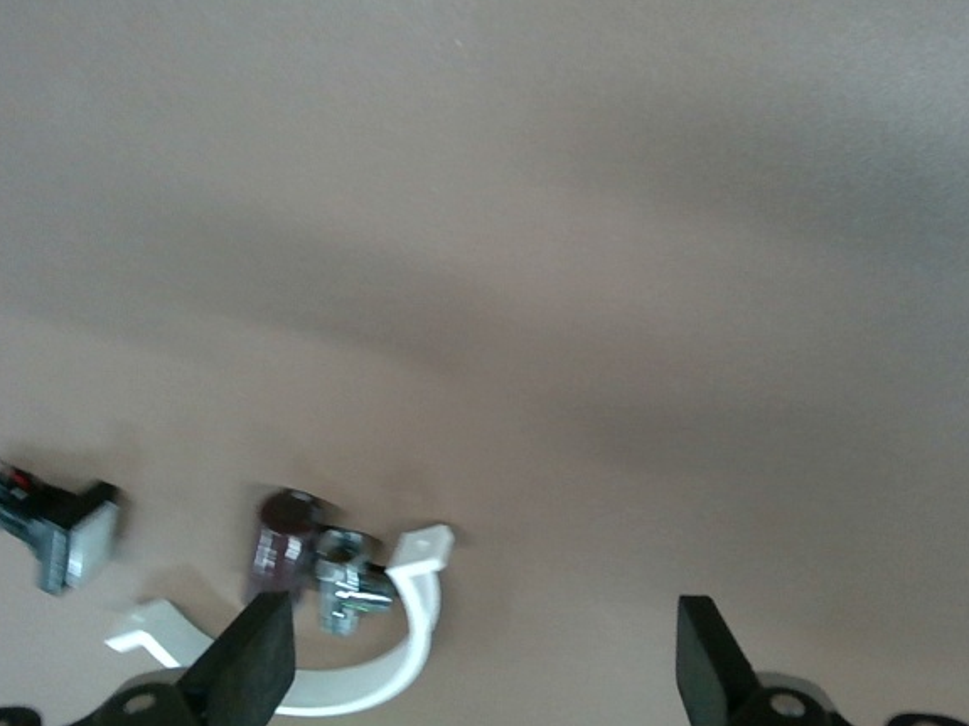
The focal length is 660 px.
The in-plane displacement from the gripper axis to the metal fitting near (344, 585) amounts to 7.8 centimeters to the left and 4.9 centimeters down.
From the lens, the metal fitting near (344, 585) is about 31.6 centimeters away.
